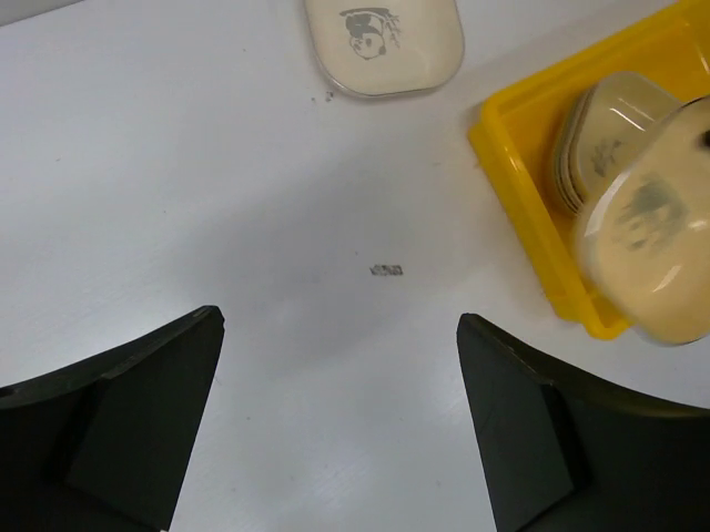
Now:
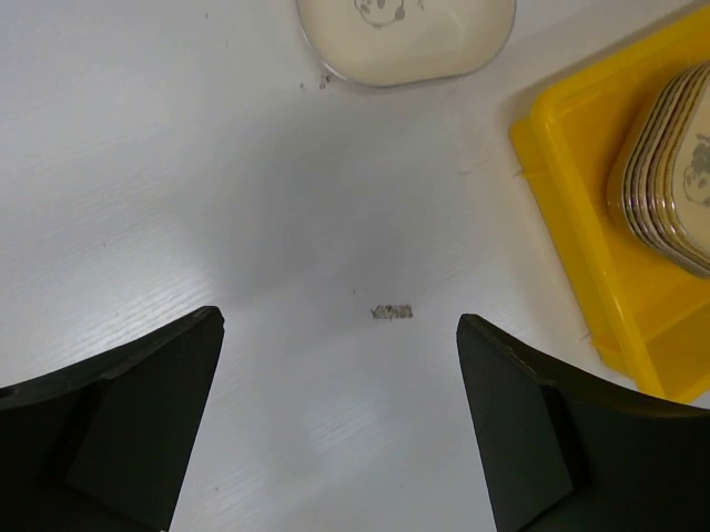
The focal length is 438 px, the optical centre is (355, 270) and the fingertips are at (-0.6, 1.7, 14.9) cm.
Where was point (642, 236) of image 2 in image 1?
[571, 206]
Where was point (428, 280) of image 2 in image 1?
[414, 246]
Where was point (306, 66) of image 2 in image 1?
[316, 86]
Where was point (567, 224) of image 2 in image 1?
[516, 198]
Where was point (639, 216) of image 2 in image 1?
[567, 191]
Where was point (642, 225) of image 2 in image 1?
[570, 197]
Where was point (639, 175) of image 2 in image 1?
[563, 161]
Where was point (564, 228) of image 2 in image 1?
[514, 202]
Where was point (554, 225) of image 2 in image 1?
[507, 202]
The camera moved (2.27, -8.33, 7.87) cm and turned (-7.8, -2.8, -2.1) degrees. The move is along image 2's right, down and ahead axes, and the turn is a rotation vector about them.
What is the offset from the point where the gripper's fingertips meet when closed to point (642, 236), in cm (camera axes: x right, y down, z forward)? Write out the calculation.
Match in image 1: (571, 206)
Lens distortion: small
With the camera's turn undone = (571, 206) rotated by (7.8, 2.8, 2.1) degrees = (609, 150)
Parallax in y = 150 − 236 = -86 px
Pixels from centre = 150 − 270 = -120 px
Depth = (focal length × move down − pixels from centre × move ahead) ÷ parallax = (438 × (-8.33) − (-120) × 7.87) ÷ (-86) = (-3648.54 − (-944.4)) ÷ (-86) = -2704.14 ÷ (-86) = 31.4 cm
Right of the camera ≈ 20.9 cm
Down from the camera ≈ -2.4 cm
From the fingertips = (right, down, depth) − fingertips = (20.9, -2.4, 31.4) − (-0.6, 1.7, 14.9) = (21.5, -4.1, 16.5) cm
Between the fingers? no
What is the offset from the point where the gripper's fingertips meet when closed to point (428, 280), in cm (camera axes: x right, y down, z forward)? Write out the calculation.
Match in image 1: (414, 246)
Lens distortion: small
With the camera's turn undone = (414, 246) rotated by (7.8, 2.8, 2.1) degrees = (439, 188)
Parallax in y = 188 − 280 = -92 px
Pixels from centre = 188 − 270 = -82 px
Depth = (focal length × move down − pixels from centre × move ahead) ÷ parallax = (438 × (-8.33) − (-82) × 7.87) ÷ (-92) = (-3648.54 − (-645.34)) ÷ (-92) = -3003.2 ÷ (-92) = 32.6 cm
Right of the camera = (x − centre x) × depth ÷ focal length = (428 − 355) × 32.6 ÷ 438 = 5.4 cm
Down from the camera = (y − centre y) × depth ÷ focal length = (280 − 270) × 32.6 ÷ 438 = 0.7 cm
From the fingertips = (right, down, depth) − fingertips = (5.4, 0.7, 32.6) − (-0.6, 1.7, 14.9) = (6.0, -1.0, 17.7) cm
Between the fingers? no
